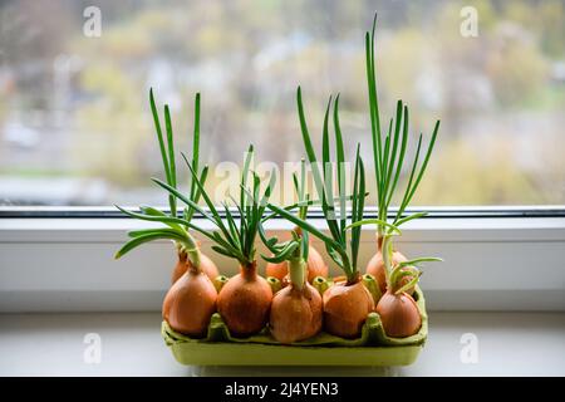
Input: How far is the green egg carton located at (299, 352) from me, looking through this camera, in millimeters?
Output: Maybe 1093 millimeters.
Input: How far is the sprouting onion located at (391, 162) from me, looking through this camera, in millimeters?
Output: Maybe 1101 millimeters.
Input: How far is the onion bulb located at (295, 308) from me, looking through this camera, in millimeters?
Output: Maybe 1074 millimeters.
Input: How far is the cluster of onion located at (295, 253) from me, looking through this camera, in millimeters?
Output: Maybe 1064 millimeters.
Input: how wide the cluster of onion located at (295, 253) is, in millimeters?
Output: My estimate is 301 millimeters.
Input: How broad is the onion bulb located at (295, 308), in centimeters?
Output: Approximately 4.9 centimeters.
